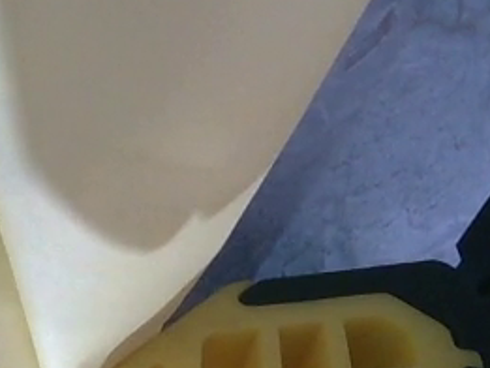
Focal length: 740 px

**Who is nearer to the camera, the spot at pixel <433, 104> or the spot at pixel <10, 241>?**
the spot at pixel <10, 241>

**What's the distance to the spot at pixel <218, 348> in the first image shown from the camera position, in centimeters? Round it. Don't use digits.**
thirteen centimetres

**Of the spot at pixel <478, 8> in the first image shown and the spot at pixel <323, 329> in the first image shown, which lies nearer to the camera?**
the spot at pixel <323, 329> in the first image shown

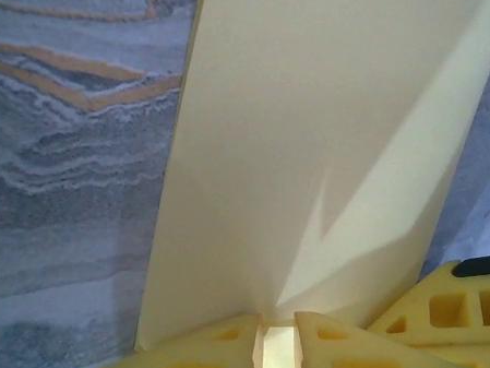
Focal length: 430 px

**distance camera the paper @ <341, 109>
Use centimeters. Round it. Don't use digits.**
nine centimetres

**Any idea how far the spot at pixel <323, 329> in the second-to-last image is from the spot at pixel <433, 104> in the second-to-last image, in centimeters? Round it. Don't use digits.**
twelve centimetres

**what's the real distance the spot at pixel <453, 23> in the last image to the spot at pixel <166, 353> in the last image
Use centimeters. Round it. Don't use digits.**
ten centimetres

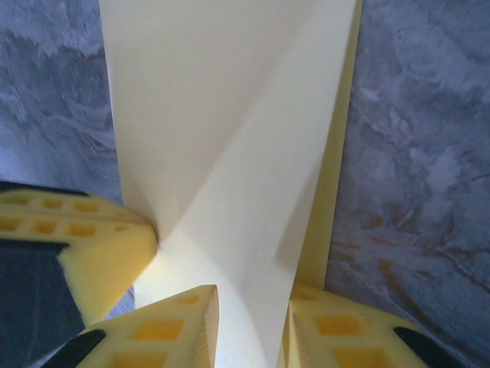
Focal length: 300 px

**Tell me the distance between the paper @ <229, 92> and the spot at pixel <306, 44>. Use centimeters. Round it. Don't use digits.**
three centimetres

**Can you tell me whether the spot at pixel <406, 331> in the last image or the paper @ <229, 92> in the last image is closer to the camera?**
the spot at pixel <406, 331> in the last image

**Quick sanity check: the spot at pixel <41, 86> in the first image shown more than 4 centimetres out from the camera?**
yes

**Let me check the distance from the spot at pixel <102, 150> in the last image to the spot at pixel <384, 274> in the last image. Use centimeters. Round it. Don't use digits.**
thirteen centimetres

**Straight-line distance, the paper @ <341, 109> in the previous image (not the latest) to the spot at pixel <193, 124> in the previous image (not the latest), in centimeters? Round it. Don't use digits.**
four centimetres

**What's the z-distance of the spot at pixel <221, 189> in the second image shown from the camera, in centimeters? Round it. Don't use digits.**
eight centimetres

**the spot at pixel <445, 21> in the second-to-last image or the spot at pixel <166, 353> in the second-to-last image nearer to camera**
the spot at pixel <166, 353> in the second-to-last image

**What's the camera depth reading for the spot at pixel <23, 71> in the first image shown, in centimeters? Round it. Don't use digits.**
nine centimetres

